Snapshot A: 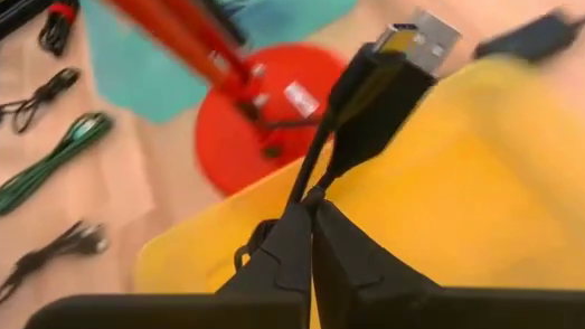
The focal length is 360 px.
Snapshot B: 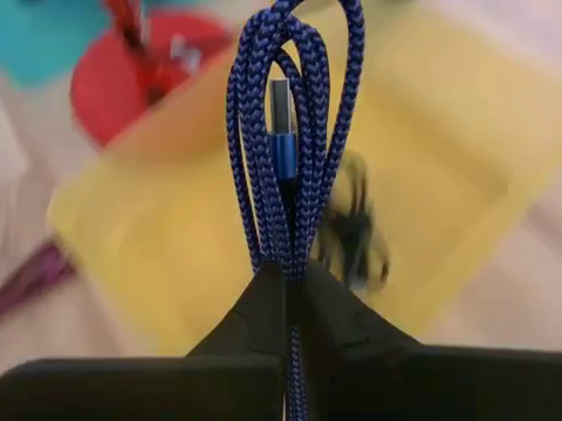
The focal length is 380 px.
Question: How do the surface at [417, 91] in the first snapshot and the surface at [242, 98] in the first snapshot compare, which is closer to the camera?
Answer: the surface at [417, 91] in the first snapshot

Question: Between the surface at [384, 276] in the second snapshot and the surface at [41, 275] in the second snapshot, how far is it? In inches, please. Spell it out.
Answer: nine inches

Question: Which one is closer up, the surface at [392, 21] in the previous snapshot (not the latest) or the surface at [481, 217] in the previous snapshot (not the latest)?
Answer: the surface at [481, 217] in the previous snapshot (not the latest)

